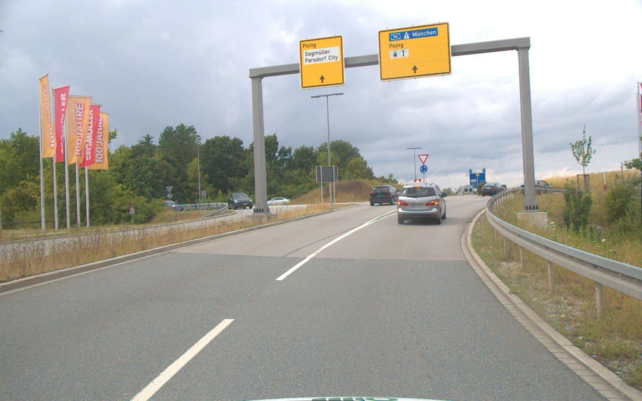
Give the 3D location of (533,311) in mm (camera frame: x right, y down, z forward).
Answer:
(2741, 1446, 7141)

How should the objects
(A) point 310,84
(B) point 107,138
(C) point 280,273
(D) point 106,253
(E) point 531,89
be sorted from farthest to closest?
(B) point 107,138, (A) point 310,84, (E) point 531,89, (D) point 106,253, (C) point 280,273

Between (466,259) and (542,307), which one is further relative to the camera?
(466,259)

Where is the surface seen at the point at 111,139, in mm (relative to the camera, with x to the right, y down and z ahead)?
(-18022, -4606, 45360)

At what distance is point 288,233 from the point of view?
61.8 ft

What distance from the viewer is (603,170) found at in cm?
6784

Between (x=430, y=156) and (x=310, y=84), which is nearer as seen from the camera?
(x=310, y=84)

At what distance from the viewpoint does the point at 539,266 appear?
10.8 m

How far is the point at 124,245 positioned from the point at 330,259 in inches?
219

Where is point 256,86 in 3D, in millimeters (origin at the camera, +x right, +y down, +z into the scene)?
(-3145, -4816, 24514)

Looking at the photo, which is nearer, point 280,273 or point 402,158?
point 280,273

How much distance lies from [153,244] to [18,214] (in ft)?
141

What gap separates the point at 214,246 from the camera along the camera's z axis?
14691 millimetres

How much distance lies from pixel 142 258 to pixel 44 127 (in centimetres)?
1921

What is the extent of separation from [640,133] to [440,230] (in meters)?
22.8

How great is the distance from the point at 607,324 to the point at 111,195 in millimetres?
42612

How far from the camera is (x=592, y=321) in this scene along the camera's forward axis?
6.28 m

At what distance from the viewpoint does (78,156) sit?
32901mm

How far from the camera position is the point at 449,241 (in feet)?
51.6

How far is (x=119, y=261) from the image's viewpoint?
11408 millimetres

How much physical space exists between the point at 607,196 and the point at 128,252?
29.8 m

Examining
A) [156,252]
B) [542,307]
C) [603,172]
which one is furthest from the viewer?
[603,172]

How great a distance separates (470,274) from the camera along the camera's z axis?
1013 cm
